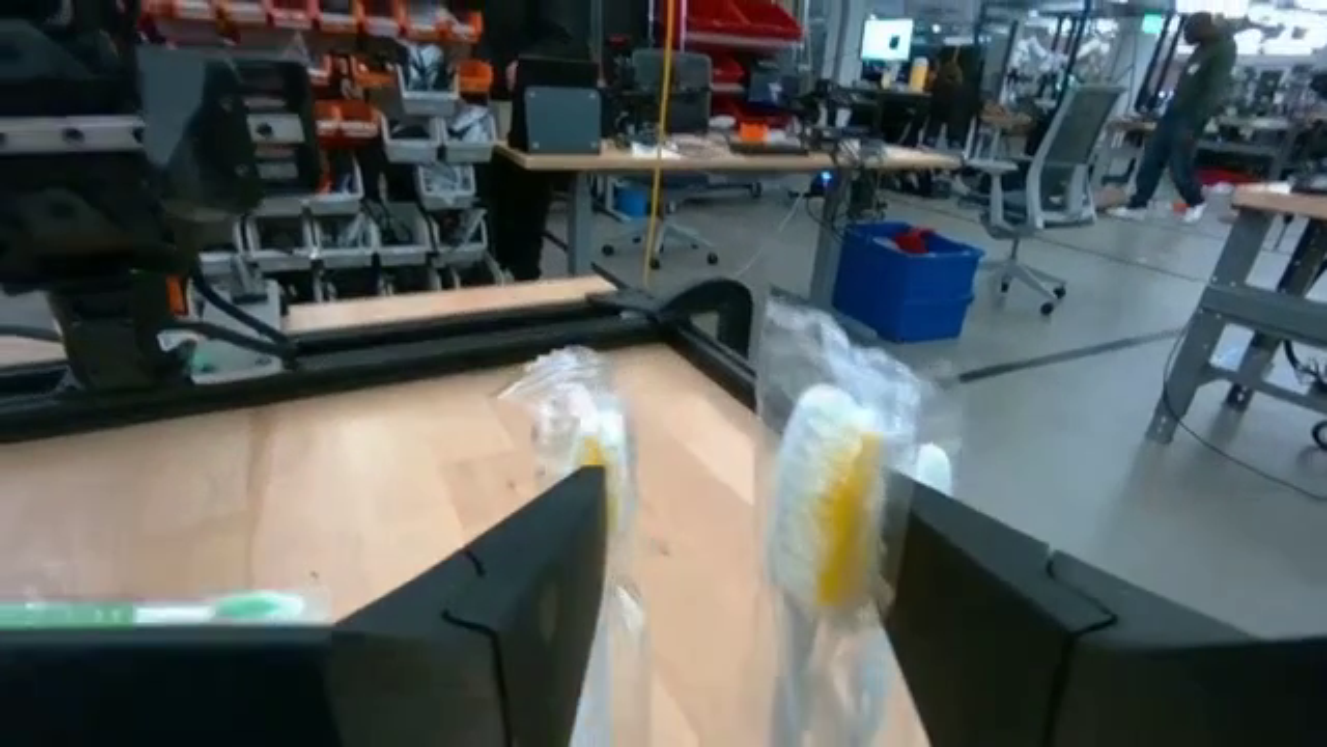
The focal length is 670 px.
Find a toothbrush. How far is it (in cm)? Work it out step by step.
Pixel: (822, 542)
Edge pixels: (765, 562), (873, 572)
Size in the image = √((873 - 765)² + (572 - 562)²) = 108 px
Actual size ≈ 1.8 cm
Distance from the camera = focal length × actual size / size in the image = 670 × 1.8 / 108 = 11.2 cm
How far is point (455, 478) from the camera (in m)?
0.364
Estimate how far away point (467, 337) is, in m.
0.501
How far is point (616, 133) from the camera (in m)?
2.295
